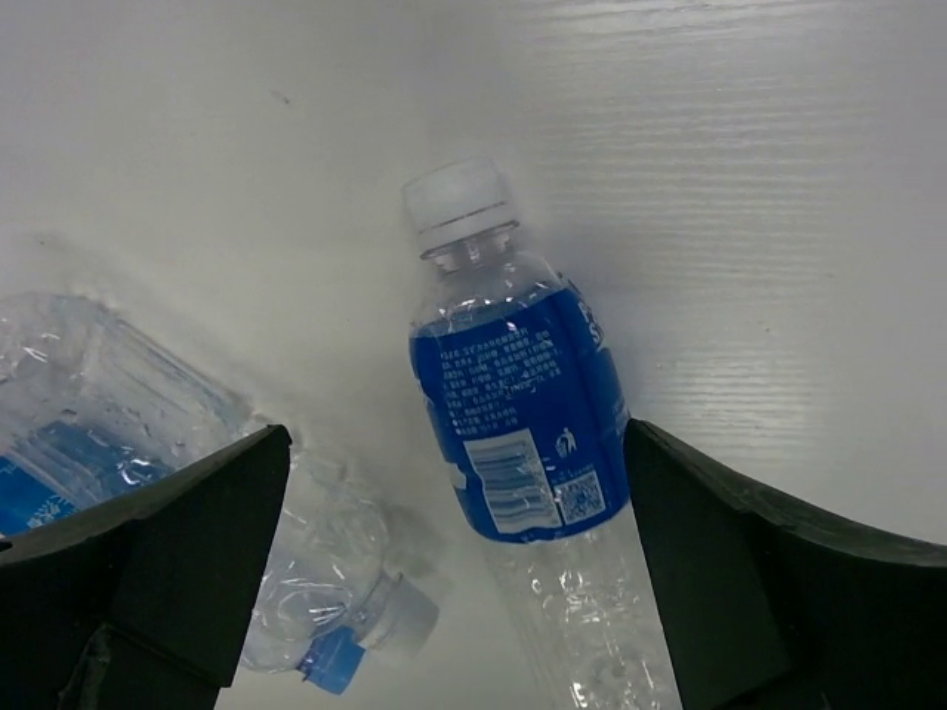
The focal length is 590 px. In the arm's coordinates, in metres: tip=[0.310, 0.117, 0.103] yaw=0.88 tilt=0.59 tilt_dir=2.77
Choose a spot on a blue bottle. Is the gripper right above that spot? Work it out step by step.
Blue bottle: pixel (511, 400)
Where the gripper would land: (471, 406)
Gap right in the image ≈ 0.011 m
Gap up in the image ≈ 0.003 m
Image right, in the arm's axes = (cos(yaw), sin(yaw)) = (cos(0.88), sin(0.88)) = (0.637, 0.771)
Image up, in the arm's axes = (-sin(yaw), cos(yaw)) = (-0.771, 0.637)
Move = gap right × image right + gap up × image up = 0.011 × (0.637, 0.771) + 0.003 × (-0.771, 0.637) = (0.005, 0.010) m
Target = tip + move = (0.310, 0.117) + (0.005, 0.010) = (0.315, 0.127) m
Length of the move = √(0.005² + 0.010²) = 0.011 m
Lined up (within 0.02 m)? 0.011 < 0.02, so yes
